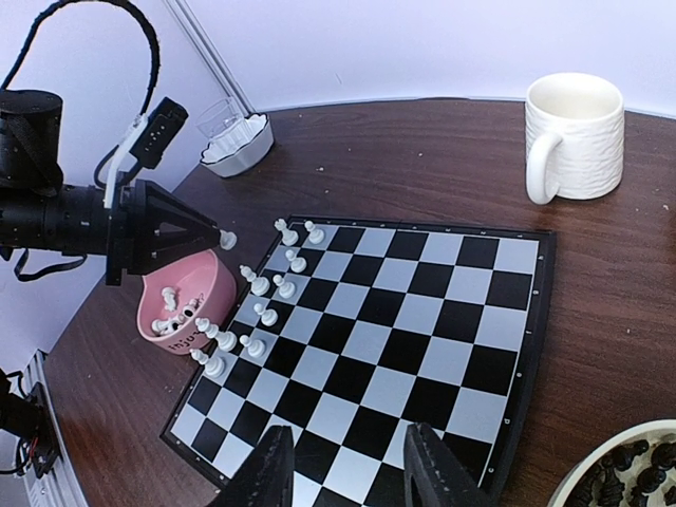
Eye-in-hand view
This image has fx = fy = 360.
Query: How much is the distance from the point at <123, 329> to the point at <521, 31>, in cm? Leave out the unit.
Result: 67.4
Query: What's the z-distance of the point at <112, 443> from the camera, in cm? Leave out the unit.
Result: 31.3
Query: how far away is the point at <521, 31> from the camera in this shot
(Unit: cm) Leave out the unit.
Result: 35.8
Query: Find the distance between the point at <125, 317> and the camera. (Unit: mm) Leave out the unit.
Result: 456
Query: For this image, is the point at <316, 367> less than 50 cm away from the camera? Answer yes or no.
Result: yes
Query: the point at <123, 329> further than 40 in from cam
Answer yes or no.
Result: no
